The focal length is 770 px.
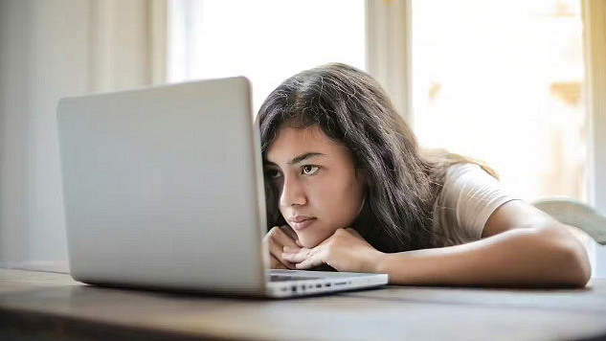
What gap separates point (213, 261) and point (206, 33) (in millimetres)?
2084

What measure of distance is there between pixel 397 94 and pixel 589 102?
22.2 inches

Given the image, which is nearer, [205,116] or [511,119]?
[205,116]

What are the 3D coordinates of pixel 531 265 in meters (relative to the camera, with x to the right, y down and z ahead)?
(0.32, 0.13, 1.09)

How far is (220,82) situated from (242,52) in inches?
77.1

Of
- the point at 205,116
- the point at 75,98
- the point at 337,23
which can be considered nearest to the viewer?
the point at 205,116

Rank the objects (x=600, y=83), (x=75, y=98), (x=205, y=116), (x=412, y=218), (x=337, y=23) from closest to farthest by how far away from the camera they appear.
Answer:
(x=205, y=116), (x=75, y=98), (x=412, y=218), (x=600, y=83), (x=337, y=23)

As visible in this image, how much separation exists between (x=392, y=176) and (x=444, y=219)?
0.46 ft

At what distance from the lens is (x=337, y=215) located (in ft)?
4.66

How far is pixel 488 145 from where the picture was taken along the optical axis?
7.25 feet

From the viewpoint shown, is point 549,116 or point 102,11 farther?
point 102,11

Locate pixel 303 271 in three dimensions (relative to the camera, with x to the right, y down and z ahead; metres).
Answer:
(0.00, 0.15, 1.15)

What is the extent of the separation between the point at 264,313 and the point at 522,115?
5.39 feet

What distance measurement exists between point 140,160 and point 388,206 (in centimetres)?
68

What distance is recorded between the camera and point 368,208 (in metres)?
1.49

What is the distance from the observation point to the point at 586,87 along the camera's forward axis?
2049 millimetres

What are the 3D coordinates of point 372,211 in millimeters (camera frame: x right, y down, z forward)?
(133, 77, 1470)

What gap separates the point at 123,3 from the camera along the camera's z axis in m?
2.80

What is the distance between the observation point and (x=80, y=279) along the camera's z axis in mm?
1007

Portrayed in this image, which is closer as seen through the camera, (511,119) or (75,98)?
(75,98)

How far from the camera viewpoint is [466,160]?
1596 millimetres

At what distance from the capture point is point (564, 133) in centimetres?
211

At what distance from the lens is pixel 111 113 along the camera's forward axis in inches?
35.5
